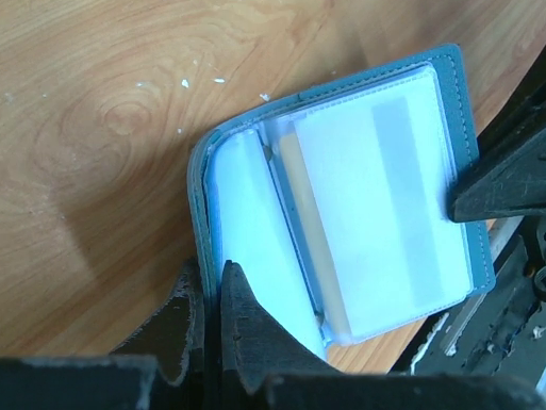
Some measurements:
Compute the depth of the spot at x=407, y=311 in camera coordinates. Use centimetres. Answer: Depth: 19 cm.
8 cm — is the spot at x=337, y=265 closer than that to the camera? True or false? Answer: false
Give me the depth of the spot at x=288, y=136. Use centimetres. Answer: Looks like 16 cm.
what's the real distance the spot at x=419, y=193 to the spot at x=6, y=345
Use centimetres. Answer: Approximately 15 cm.
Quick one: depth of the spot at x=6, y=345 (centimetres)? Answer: That's 12 cm.
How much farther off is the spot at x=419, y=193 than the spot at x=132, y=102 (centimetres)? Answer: It's 4 cm farther away.
